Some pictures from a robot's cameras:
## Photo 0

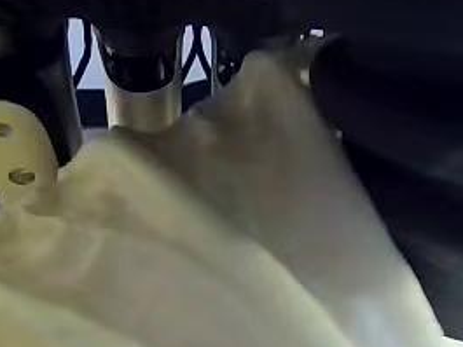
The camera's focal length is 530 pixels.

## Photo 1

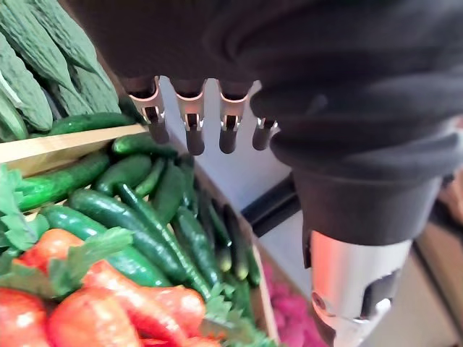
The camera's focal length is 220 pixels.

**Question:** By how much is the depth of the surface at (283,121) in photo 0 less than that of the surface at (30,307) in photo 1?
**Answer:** 3.5 cm.

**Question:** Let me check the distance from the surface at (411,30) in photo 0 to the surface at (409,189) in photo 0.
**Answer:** 2.6 cm.

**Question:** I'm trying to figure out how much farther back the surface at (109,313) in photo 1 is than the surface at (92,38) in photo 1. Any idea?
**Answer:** 4.7 cm.

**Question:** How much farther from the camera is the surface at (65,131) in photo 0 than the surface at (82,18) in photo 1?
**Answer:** 4.1 cm.

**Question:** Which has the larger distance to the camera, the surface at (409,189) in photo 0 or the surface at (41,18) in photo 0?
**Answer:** The surface at (41,18) in photo 0.

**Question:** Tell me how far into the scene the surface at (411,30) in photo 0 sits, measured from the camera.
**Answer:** 5.2 cm.

